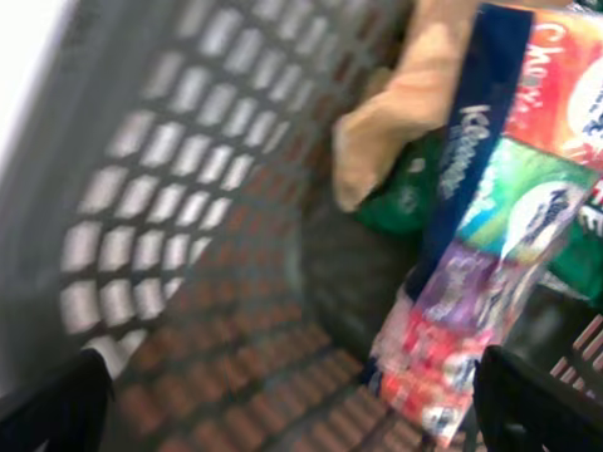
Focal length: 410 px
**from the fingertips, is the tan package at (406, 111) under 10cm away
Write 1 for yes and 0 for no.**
0

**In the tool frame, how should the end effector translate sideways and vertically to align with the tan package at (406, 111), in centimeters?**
Right: 7.0cm, up: 2.1cm

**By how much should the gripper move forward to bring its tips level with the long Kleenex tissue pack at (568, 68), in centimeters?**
~9.9cm

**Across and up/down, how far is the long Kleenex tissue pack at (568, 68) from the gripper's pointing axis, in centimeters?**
Right: 10.5cm, up: 5.8cm

